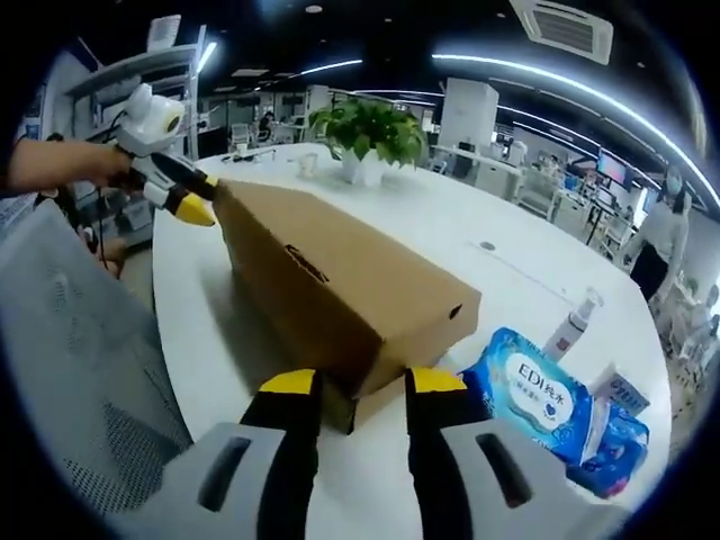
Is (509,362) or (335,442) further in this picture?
(509,362)

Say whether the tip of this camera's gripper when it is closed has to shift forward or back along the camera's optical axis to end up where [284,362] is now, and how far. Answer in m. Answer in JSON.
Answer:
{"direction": "forward", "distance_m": 0.092}

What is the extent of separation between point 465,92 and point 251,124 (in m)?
5.39

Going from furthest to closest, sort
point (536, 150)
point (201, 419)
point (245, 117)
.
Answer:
point (245, 117) → point (536, 150) → point (201, 419)

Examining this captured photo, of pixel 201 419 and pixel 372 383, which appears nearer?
pixel 372 383

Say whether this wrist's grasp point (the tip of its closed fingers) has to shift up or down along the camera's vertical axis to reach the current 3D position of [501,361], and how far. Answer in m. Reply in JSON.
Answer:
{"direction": "down", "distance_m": 0.042}

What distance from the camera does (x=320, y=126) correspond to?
2.082 feet

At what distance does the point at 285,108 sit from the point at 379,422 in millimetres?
7363

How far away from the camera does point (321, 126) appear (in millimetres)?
634

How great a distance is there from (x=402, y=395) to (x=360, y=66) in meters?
6.42

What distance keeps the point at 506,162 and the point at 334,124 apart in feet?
16.37

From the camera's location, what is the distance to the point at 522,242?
1.773ft

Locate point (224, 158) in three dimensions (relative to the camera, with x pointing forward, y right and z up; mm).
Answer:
(1134, -812, 643)

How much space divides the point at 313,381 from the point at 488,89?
20.017 ft

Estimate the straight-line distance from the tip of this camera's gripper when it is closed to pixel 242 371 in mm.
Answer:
159

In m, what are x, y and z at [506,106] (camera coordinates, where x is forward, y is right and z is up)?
(4.299, 3.848, 4.221)

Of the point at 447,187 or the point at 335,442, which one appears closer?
the point at 335,442

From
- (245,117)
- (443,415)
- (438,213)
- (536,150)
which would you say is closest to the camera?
(443,415)

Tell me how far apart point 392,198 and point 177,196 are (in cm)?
57.3

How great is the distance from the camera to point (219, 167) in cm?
95.7

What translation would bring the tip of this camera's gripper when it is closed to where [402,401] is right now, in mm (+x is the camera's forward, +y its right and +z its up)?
(70, 28, -73)

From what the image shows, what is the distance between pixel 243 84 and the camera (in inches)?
178.14

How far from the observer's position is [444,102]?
4369mm

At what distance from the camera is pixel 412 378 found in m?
0.10

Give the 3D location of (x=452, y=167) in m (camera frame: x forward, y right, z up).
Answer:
(3.992, 1.744, 1.883)

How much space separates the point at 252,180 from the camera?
739 mm

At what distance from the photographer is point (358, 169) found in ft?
2.32
